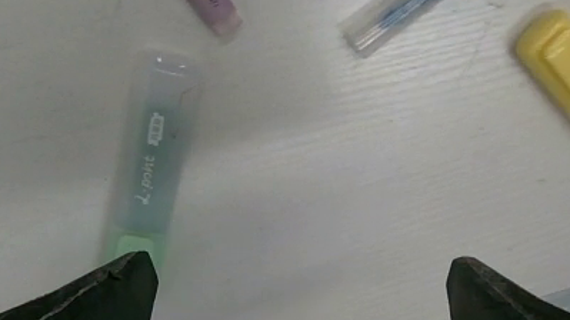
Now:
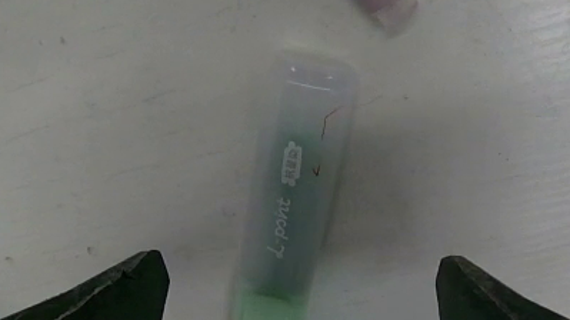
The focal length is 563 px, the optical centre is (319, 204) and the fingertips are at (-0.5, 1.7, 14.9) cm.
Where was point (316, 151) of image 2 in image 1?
[174, 120]
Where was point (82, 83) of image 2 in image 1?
out of view
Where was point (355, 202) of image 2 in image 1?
[201, 160]
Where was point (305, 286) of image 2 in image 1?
[166, 225]
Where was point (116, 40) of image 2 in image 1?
[14, 36]
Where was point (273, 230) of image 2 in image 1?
[141, 182]
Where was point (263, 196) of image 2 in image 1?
[133, 155]
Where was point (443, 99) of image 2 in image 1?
[261, 86]
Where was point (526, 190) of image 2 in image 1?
[320, 148]
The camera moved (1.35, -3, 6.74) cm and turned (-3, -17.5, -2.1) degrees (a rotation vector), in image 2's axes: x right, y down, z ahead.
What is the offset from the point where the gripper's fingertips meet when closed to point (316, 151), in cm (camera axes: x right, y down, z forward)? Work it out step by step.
In image 1: (174, 120)
Lens distortion: small
Without the rotation = (174, 120) rotated by (3, 17.5, 2.1) degrees = (352, 90)
Disparity in y = 90 - 151 = -61 px
Pixels from centre = 90 - 204 = -114 px
Depth = (focal length * move down - pixels from centre * move ahead) / disparity = (563 * (-3) - (-114) * 6.74) / (-61) = (-1689 - (-768.36)) / (-61) = -920.64 / (-61) = 15.1 cm
Right of the camera = (x - centre x) * depth / focal length = (316 - 319) * 15.1 / 563 = -0.1 cm
Down from the camera = (y - centre y) * depth / focal length = (151 - 204) * 15.1 / 563 = -1.4 cm
From the fingertips = (right, down, depth) - fingertips = (-0.1, -1.4, 15.1) - (-0.5, 1.7, 14.9) = (0.4, -3.1, 0.2) cm
Between the fingers? no
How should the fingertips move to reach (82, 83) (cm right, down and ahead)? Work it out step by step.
In image 1: out of view, so can't triangulate
Depth: about 16.4 cm
Right of the camera = (x - centre x) * depth / focal length = (82 - 319) * 16.4 / 563 = -6.9 cm
Down from the camera = (y - centre y) * depth / focal length = (83 - 204) * 16.4 / 563 = -3.5 cm
From the fingertips = (right, down, depth) - fingertips = (-6.9, -3.5, 16.4) - (-0.5, 1.7, 14.9) = (-6.4, -5.2, 1.5) cm
Between the fingers? no
